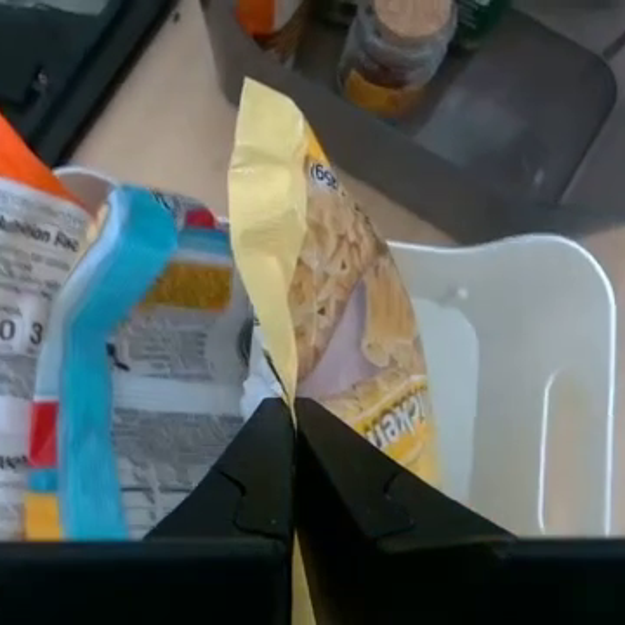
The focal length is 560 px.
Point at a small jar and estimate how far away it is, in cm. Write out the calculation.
Pixel: (401, 32)
Opposite edges: (350, 31), (439, 67)
Size in pixels = √((439 − 350)² + (67 − 31)²) = 96 px
Real size ≈ 4.0 cm
Depth = focal length × real size ÷ size in pixels = 560 × 4.0 ÷ 96 = 23.3 cm
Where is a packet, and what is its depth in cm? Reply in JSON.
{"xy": [139, 419], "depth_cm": 13.9}
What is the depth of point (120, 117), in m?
0.272
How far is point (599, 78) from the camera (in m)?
0.277
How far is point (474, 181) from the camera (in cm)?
21.3
